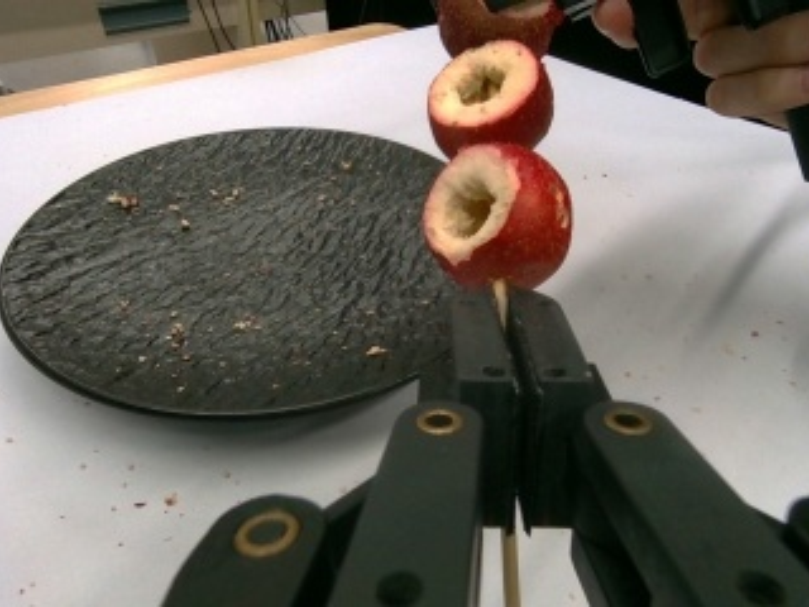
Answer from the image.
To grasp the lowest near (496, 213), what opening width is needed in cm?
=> Roughly 3.0 centimeters.
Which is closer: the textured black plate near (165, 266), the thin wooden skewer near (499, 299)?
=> The thin wooden skewer.
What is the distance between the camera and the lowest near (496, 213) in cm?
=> Roughly 10.2 centimeters.
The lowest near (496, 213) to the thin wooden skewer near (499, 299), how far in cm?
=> Roughly 1.7 centimeters.
